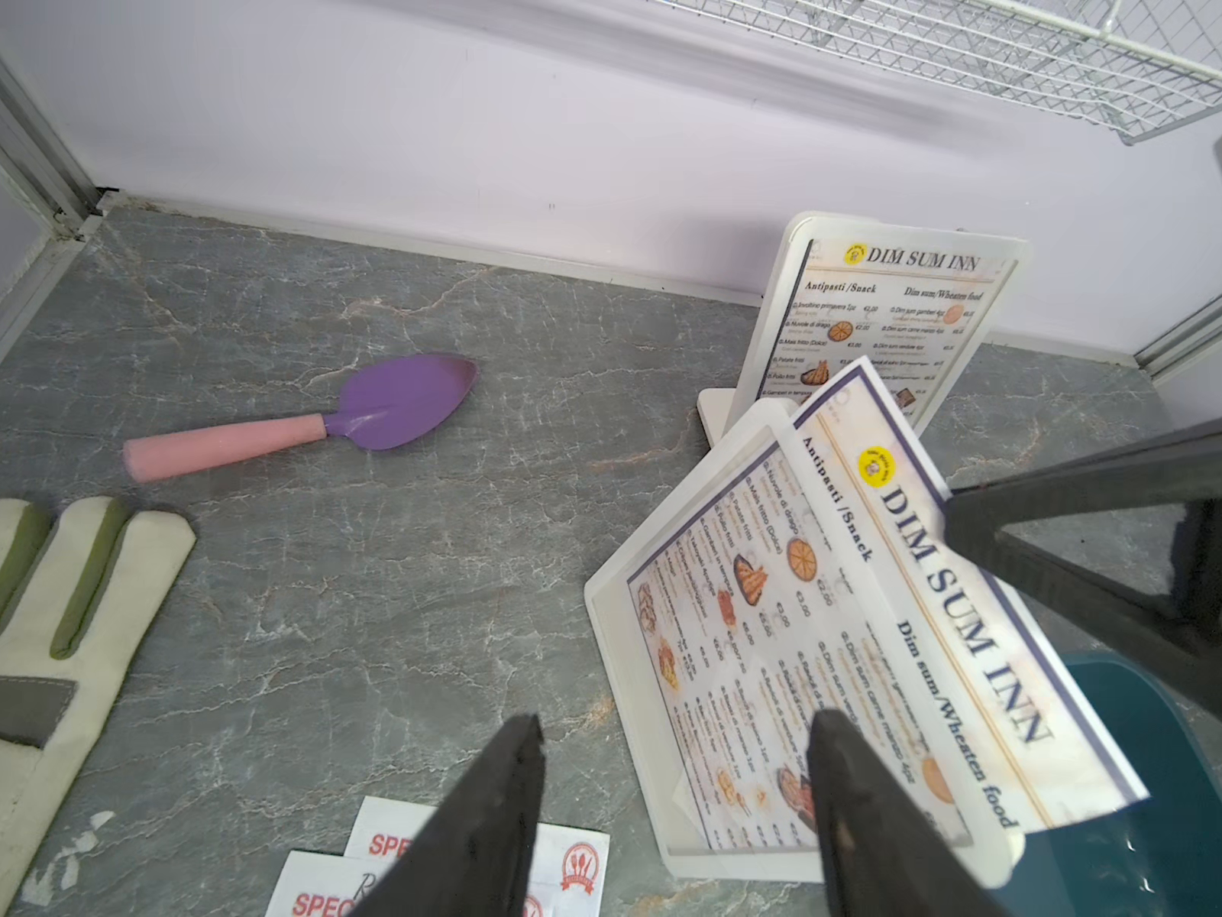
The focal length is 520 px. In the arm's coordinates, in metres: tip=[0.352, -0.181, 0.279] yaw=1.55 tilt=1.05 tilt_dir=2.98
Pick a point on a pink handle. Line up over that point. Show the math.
Pink handle: at (178, 453)
Going straight down, the gripper lands at: (557, 784)
Error right in the image: about -0.255 m
Error up in the image: about 0.164 m
Image right, in the arm's axes = (cos(yaw), sin(yaw)) = (cos(1.55), sin(1.55)) = (0.021, 1.000)
Image up, in the arm's axes = (-sin(yaw), cos(yaw)) = (-1.000, 0.021)
Move = error right * image right + error up * image up = -0.255 * (0.021, 1.000) + 0.164 * (-1.000, 0.021) = (-0.169, -0.252) m
Goal = tip + move = (0.352, -0.181) + (-0.169, -0.252) = (0.183, -0.433) m
Length of the move = sqrt((-0.169)^2 + (-0.252)^2) = 0.303 m
Lined up to begin with (within 0.02 m)? 0.303 >= 0.02, so no
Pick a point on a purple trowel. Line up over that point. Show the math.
Purple trowel: at (396, 399)
Going straight down, the gripper lands at: (557, 784)
Error right in the image: about -0.150 m
Error up in the image: about 0.238 m
Image right, in the arm's axes = (cos(yaw), sin(yaw)) = (cos(1.55), sin(1.55)) = (0.021, 1.000)
Image up, in the arm's axes = (-sin(yaw), cos(yaw)) = (-1.000, 0.021)
Move = error right * image right + error up * image up = -0.150 * (0.021, 1.000) + 0.238 * (-1.000, 0.021) = (-0.241, -0.145) m
Goal = tip + move = (0.352, -0.181) + (-0.241, -0.145) = (0.111, -0.326) m
Length of the move = sqrt((-0.241)^2 + (-0.145)^2) = 0.281 m
Lined up to begin with (within 0.02 m)? 0.281 >= 0.02, so no
